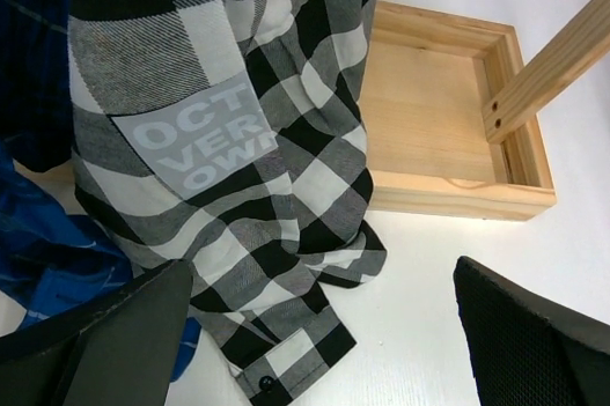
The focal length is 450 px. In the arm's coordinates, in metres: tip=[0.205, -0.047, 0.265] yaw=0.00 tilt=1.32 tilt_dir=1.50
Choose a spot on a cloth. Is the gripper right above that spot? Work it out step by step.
Cloth: pixel (220, 45)
Going straight down, the gripper lands at: (246, 361)
Gap right in the image: about -0.038 m
Gap up in the image: about 0.055 m
Image right, in the arm's axes = (cos(yaw), sin(yaw)) = (cos(0.00), sin(0.00)) = (1.000, 0.000)
Image up, in the arm's axes = (-sin(yaw), cos(yaw)) = (0.000, 1.000)
Move = gap right * image right + gap up * image up = -0.038 * (1.000, 0.000) + 0.055 * (0.000, 1.000) = (-0.038, 0.055) m
Target = tip + move = (0.205, -0.047) + (-0.038, 0.055) = (0.167, 0.008) m
Length of the move = sqrt((-0.038)^2 + 0.055^2) = 0.067 m
Lined up (within 0.02 m)? 0.067 >= 0.02, so no
